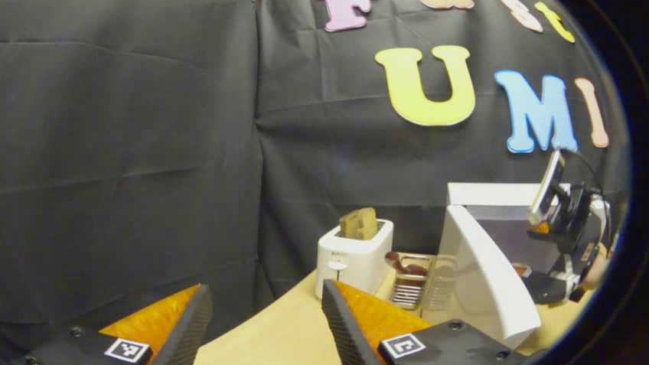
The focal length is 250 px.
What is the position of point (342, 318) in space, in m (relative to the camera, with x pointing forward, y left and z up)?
(0.102, -0.013, -0.074)

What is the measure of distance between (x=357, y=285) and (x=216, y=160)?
593 millimetres

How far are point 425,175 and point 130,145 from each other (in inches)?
34.32

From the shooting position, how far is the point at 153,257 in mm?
512

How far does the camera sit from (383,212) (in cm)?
81.1

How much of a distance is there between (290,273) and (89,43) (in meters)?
1.206

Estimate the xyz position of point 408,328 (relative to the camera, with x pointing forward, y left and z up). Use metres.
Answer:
(0.087, -0.043, -0.072)

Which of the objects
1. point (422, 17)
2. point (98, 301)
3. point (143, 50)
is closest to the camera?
point (98, 301)

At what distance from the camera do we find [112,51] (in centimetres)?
38.0

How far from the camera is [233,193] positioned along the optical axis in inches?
31.13

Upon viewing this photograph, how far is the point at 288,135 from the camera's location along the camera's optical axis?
2.928 ft

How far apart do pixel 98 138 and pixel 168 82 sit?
0.985 feet

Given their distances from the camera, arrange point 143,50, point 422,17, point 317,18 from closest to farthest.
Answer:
point 143,50 → point 422,17 → point 317,18

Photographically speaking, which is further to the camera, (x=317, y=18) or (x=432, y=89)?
(x=317, y=18)

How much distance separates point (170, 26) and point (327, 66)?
0.610 meters

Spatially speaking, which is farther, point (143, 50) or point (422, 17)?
point (422, 17)

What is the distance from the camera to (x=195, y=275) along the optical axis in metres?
0.632

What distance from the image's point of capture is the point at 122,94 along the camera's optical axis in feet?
1.427

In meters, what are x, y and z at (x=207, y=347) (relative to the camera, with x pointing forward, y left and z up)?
(0.318, 0.188, -0.356)

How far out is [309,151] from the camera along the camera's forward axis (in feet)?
2.878

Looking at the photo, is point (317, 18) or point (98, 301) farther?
point (317, 18)

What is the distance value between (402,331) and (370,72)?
35.03 inches

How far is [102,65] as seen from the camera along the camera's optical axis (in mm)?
364
